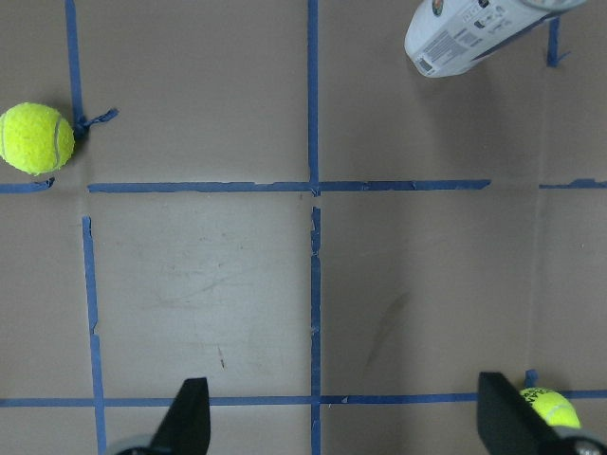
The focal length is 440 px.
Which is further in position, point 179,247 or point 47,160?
point 179,247

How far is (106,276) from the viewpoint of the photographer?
0.469 meters

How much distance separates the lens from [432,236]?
468mm

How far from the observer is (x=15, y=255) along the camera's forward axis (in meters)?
0.464

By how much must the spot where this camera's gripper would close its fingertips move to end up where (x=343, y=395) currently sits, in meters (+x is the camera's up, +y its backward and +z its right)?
(-0.131, -0.330, 0.029)

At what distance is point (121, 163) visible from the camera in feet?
1.486

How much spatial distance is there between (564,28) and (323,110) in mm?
257

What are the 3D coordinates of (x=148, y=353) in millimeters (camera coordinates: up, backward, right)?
(-139, -481, -175)

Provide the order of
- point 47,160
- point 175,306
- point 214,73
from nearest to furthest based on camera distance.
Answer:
point 47,160 → point 214,73 → point 175,306

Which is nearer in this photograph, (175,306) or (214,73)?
(214,73)

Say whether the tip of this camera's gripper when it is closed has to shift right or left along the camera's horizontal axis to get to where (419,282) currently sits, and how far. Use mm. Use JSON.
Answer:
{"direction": "right", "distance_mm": 109}

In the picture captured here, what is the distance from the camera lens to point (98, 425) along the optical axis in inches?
19.36

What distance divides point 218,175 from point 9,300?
26.5cm

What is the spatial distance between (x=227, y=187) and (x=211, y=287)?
110 millimetres

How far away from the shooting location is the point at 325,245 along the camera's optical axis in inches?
18.40

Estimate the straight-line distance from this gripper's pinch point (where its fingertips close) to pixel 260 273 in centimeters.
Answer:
31.6

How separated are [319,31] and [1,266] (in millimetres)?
414

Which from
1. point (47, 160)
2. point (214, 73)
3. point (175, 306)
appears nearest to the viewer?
point (47, 160)

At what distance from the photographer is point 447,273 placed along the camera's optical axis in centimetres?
47.3

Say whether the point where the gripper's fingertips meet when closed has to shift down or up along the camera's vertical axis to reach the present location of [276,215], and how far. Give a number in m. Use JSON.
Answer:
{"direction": "up", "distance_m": 0.070}

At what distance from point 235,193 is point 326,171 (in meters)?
0.098

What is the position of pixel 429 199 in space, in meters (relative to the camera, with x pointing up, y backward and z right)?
(0.029, -0.462, 0.128)

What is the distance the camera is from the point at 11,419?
0.490m

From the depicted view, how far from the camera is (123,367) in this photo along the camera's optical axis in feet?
1.584

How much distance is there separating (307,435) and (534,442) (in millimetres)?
431

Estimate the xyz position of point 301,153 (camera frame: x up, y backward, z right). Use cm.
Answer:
(7.6, -45.4, -0.7)

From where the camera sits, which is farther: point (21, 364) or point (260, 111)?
point (21, 364)
